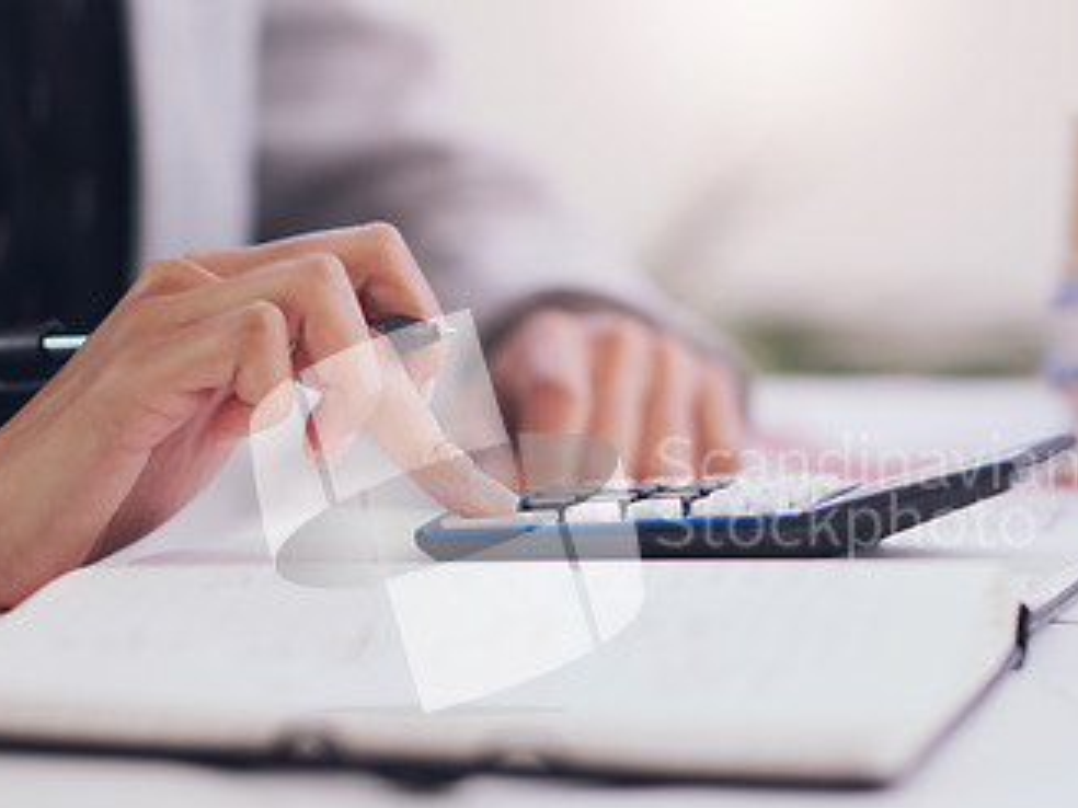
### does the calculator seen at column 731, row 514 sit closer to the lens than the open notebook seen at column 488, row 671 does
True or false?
False.

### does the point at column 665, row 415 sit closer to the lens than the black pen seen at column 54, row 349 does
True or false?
False.

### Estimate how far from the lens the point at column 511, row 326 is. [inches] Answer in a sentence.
The range from the camera to the point at column 511, row 326 is 31.0 inches.

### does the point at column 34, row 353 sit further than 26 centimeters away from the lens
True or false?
True.

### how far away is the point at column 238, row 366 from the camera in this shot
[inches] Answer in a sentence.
The camera is separated from the point at column 238, row 366 by 22.1 inches.

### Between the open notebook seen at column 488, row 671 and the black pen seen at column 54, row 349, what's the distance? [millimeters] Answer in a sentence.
The distance from the open notebook seen at column 488, row 671 to the black pen seen at column 54, row 349 is 213 millimeters.

